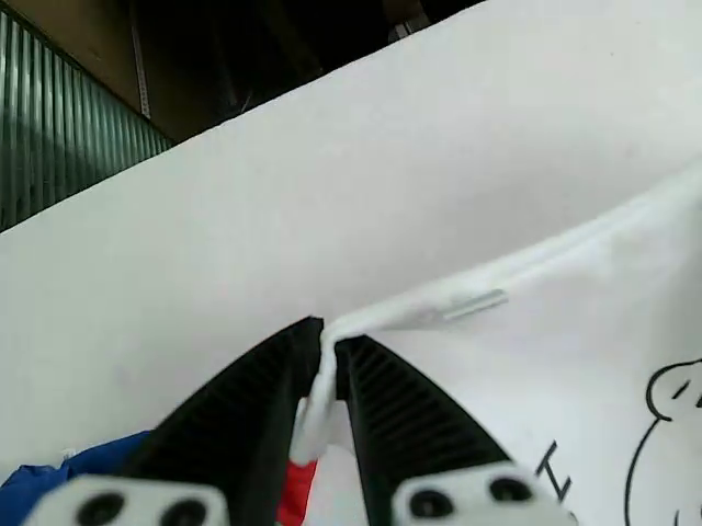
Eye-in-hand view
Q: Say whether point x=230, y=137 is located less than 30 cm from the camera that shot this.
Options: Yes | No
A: No
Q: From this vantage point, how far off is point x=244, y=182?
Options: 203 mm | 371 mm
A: 371 mm
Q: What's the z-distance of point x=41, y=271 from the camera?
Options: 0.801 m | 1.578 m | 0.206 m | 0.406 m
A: 0.406 m
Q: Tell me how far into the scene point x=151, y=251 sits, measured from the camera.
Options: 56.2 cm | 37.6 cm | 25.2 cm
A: 37.6 cm
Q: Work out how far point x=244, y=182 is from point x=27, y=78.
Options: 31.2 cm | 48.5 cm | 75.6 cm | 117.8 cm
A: 75.6 cm
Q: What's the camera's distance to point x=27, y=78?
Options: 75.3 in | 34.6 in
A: 34.6 in
